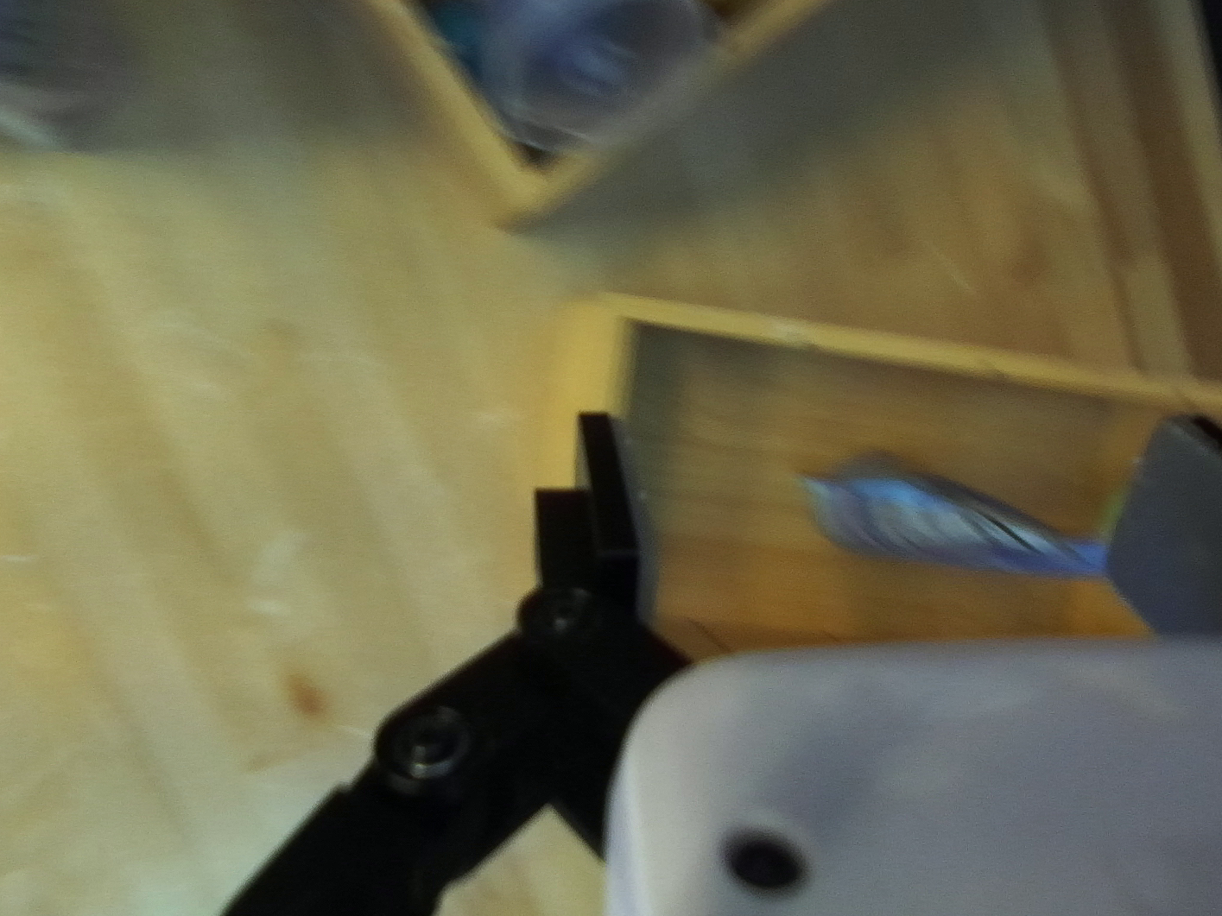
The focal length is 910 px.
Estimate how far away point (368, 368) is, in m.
0.34
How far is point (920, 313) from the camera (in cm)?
38.2
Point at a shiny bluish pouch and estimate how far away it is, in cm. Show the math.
Position in the image: (936, 516)
Endpoints: (943, 565), (965, 486)
Span in the image = √((965 - 943)² + (565 - 486)²) = 82 px
Real span ≈ 3.4 cm
Distance = focal length × real span / span in the image = 910 × 3.4 / 82 = 37.7 cm
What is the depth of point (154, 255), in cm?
32.1
